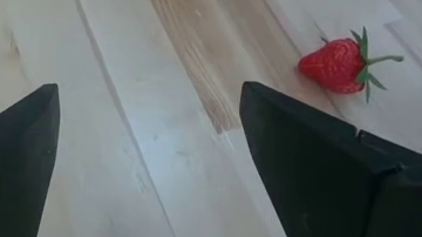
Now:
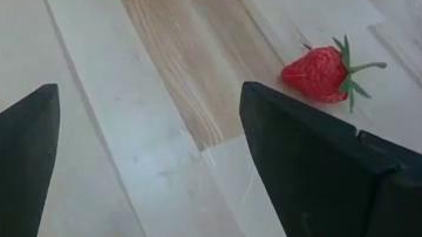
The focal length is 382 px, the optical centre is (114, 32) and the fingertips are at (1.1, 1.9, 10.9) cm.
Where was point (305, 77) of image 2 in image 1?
[322, 67]
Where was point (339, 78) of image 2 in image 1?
[356, 68]
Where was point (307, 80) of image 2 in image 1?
[324, 70]
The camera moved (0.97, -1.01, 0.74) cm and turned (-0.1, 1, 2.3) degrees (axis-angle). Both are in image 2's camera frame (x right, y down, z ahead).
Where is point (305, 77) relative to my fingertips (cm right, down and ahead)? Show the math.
Match in image 1: (322, 67)
Lens distortion: small
Corrected for the turn = (322, 67) rotated by (0.1, -1, -2.3) degrees = (315, 58)
Disparity in y = 58 - 77 = -19 px
Pixels from centre = 58 - 32 = 26 px
Depth = (focal length · move down - pixels from centre · move ahead) / disparity = (382 · (-1.01) - 26 · 0.74) / (-19) = (-385.82 - 19.24) / (-19) = -405.06 / (-19) = 21.3 cm
Right of the camera ≈ 10.8 cm
Down from the camera ≈ 2.6 cm
From the fingertips = (right, down, depth) - fingertips = (10.8, 2.6, 21.3) - (1.1, 1.9, 10.9) = (9.7, 0.7, 10.4) cm
Would the fingertips close on that exact spot? no
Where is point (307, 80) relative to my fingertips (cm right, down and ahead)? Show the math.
Match in image 1: (324, 70)
Lens distortion: small
Corrected for the turn = (324, 70) rotated by (0.1, -1, -2.3) degrees = (317, 61)
Disparity in y = 61 - 80 = -19 px
Pixels from centre = 61 - 32 = 29 px
Depth = (focal length · move down - pixels from centre · move ahead) / disparity = (382 · (-1.01) - 29 · 0.74) / (-19) = (-385.82 - 21.46) / (-19) = -407.28 / (-19) = 21.4 cm
Right of the camera = (x - centre x) · depth / focal length = (307 - 114) · 21.4 / 382 = 10.8 cm
Down from the camera = (y - centre y) · depth / focal length = (80 - 32) · 21.4 / 382 = 2.7 cm
From the fingertips = (right, down, depth) - fingertips = (10.8, 2.7, 21.4) - (1.1, 1.9, 10.9) = (9.7, 0.8, 10.5) cm
Would the fingertips close on that exact spot? no
